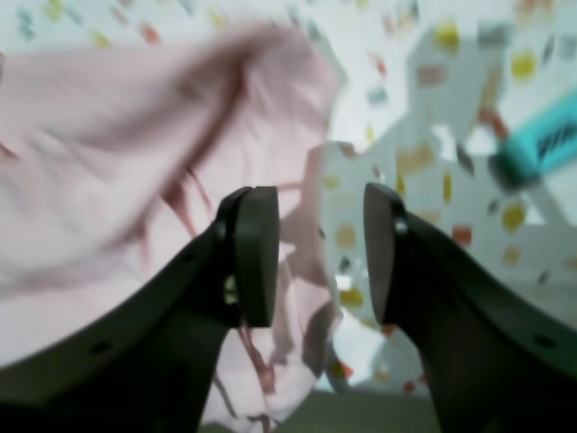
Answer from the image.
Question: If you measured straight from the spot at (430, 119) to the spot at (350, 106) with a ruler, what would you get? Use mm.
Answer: 36 millimetres

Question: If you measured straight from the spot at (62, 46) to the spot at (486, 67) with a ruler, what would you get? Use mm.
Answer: 205 millimetres

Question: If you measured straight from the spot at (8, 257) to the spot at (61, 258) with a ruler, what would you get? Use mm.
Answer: 31 millimetres

